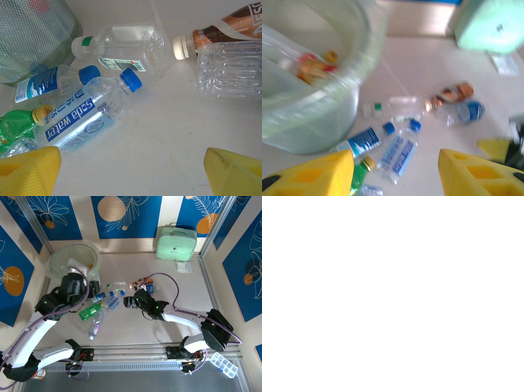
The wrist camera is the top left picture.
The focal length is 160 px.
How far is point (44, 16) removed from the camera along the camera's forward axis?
0.24m

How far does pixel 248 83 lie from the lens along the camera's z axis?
0.509 ft

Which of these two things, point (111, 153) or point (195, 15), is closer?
point (111, 153)

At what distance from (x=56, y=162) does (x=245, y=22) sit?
223 millimetres

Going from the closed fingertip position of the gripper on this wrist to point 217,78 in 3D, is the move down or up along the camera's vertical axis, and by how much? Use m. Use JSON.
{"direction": "up", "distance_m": 0.053}

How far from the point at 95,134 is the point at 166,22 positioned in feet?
0.74

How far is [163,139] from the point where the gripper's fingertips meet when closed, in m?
0.12

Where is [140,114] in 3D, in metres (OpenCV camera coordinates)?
(0.015, 0.025, 0.234)

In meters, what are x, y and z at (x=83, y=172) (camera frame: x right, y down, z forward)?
(-0.067, 0.109, 0.231)

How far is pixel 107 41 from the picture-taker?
241 millimetres

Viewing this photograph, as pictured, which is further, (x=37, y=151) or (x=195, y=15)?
(x=195, y=15)

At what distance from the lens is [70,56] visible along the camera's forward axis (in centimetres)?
31.4

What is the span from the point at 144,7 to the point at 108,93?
8.24 inches

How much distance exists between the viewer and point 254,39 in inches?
6.87

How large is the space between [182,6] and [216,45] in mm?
152

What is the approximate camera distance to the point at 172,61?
0.25 metres

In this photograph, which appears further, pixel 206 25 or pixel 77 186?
pixel 206 25

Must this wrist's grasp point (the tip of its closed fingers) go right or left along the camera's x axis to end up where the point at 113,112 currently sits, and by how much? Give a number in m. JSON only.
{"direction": "left", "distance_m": 0.024}

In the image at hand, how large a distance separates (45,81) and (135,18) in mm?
202

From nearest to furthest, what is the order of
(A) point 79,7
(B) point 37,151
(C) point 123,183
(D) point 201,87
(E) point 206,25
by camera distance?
(B) point 37,151 < (D) point 201,87 < (C) point 123,183 < (E) point 206,25 < (A) point 79,7

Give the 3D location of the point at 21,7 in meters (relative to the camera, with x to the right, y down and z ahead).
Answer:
(-0.146, -0.122, 0.214)

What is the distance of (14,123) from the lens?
24.1cm

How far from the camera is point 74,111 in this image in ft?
0.67

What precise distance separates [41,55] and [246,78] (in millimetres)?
293

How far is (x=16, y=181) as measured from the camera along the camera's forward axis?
0.06 metres

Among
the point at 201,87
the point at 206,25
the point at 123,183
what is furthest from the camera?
the point at 206,25

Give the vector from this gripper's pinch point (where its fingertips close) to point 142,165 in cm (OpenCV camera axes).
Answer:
(1.4, 5.4, 11.3)
